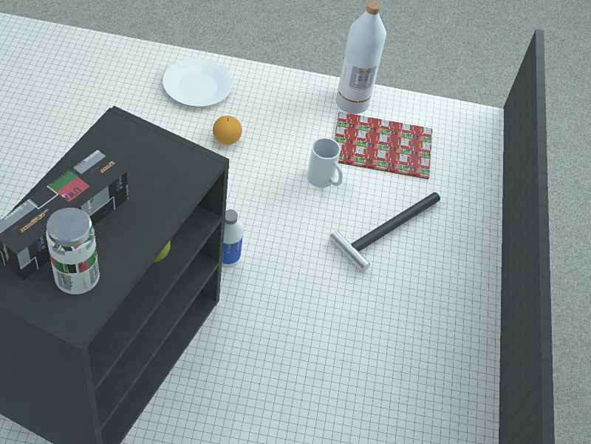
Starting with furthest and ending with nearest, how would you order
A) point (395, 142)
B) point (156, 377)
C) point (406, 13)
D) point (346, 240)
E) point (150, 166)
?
point (406, 13) > point (395, 142) > point (346, 240) > point (156, 377) > point (150, 166)

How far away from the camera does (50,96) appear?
217.2cm

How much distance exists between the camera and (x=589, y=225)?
2.99 meters

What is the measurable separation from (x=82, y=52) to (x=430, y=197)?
972mm

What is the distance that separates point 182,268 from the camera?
153.8 centimetres

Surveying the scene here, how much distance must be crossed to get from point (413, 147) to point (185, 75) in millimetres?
612

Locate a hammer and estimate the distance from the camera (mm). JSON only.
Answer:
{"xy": [379, 231], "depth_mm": 1992}

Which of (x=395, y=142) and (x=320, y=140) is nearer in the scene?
(x=320, y=140)

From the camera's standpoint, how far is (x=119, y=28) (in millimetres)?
3343

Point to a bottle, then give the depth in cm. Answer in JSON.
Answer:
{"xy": [361, 61], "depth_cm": 210.9}

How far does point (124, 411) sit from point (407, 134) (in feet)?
3.27

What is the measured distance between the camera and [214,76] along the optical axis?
2268 mm

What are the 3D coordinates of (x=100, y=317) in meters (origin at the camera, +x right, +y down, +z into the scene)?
(-0.286, 0.141, 1.294)

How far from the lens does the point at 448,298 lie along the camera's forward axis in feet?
6.33

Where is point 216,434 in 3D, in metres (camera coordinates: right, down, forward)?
(-0.150, 0.406, 1.681)

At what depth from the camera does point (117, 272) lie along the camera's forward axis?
1.34 meters

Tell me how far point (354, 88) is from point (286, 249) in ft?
1.57

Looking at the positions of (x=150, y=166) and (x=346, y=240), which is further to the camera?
(x=346, y=240)

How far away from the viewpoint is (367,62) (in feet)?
6.93
